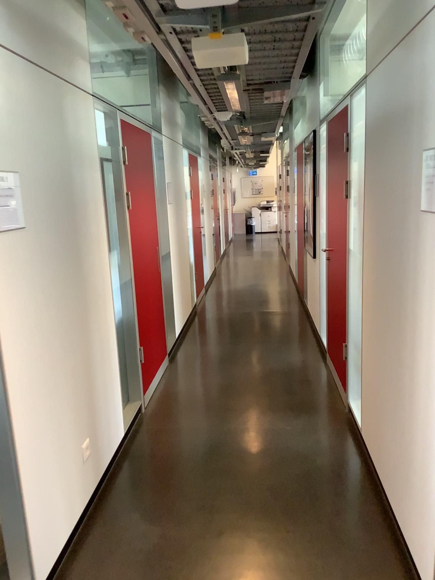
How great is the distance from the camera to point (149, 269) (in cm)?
404

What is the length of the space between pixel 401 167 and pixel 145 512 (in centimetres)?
204

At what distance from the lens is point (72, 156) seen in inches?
93.8

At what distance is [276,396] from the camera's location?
12.3ft

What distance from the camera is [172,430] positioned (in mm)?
3299

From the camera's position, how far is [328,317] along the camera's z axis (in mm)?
4270

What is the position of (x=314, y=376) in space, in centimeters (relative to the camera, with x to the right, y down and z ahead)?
(84, 79, 411)

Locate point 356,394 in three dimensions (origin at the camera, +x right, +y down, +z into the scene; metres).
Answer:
(0.88, 0.70, 3.05)

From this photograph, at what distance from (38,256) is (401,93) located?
1602mm

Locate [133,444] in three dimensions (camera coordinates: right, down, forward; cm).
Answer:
(-54, 105, 314)

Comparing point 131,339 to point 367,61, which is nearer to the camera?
point 367,61

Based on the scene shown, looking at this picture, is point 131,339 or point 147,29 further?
point 131,339

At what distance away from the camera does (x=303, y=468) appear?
109 inches

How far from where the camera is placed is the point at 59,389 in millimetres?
2145

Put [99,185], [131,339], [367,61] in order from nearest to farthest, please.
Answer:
1. [367,61]
2. [99,185]
3. [131,339]

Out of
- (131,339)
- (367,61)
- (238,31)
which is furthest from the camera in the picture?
(131,339)

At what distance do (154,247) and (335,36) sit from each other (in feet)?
8.32

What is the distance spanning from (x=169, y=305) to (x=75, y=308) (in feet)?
7.99

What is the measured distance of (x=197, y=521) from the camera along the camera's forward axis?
2365 millimetres

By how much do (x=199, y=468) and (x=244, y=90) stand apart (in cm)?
267

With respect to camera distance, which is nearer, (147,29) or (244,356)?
(147,29)

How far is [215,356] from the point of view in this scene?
4.73m

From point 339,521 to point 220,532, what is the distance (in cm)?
58
